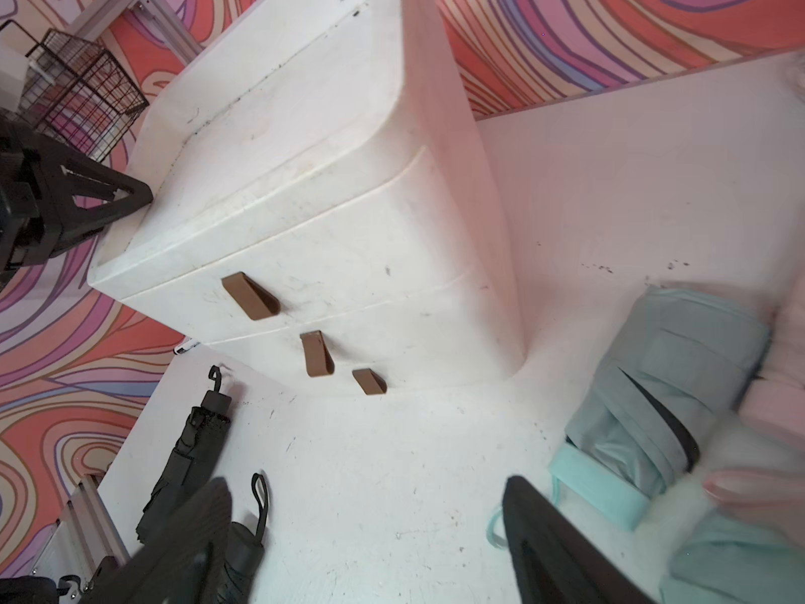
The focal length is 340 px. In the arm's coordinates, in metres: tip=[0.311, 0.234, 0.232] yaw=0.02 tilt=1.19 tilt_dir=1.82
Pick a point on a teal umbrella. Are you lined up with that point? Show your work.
Teal umbrella: pixel (661, 376)
Going straight down, the gripper lands at: (519, 551)
Error right in the image ≈ 0.119 m
Error up in the image ≈ 0.084 m
Image right, in the arm's axes = (cos(yaw), sin(yaw)) = (cos(0.02), sin(0.02)) = (1.000, 0.020)
Image up, in the arm's axes = (-sin(yaw), cos(yaw)) = (-0.020, 1.000)
Move = error right · image right + error up · image up = 0.119 · (1.000, 0.020) + 0.084 · (-0.020, 1.000) = (0.117, 0.086) m
New position = tip + move = (0.311, 0.234) + (0.117, 0.086) = (0.428, 0.320) m
Distance to move = √(0.117² + 0.086²) = 0.145 m
Lined up (within 0.02 m)? 0.145 ≥ 0.02, so no
